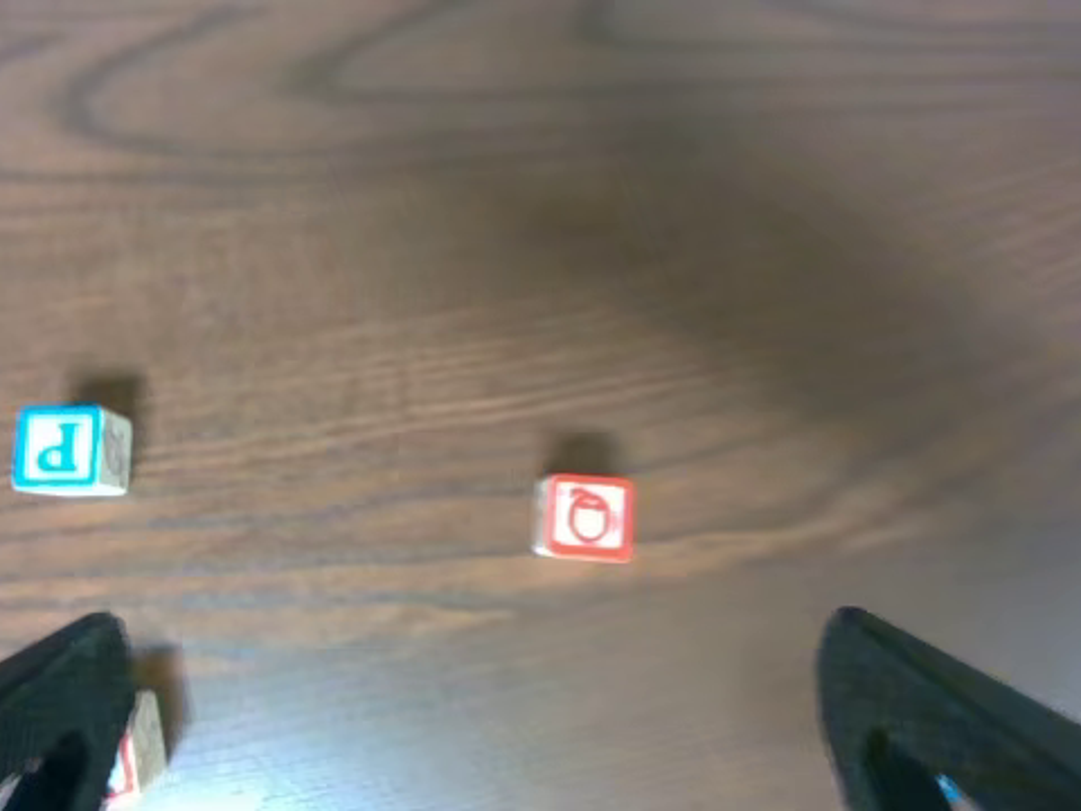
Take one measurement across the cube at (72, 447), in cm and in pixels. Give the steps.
True span: about 3.3 cm
Opposite edges: (72, 406), (72, 496)
Span in the image = 496 - 406 = 90 px
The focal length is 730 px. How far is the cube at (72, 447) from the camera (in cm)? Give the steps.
Distance = focal length * true span / span in the image = 730 * 3.3 / 90 = 26.8 cm
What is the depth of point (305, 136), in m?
0.324
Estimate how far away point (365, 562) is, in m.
0.291
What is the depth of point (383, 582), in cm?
29.0
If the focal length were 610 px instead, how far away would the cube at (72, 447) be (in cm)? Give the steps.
Distance = focal length * true span / span in the image = 610 * 3.3 / 90 = 22.4 cm
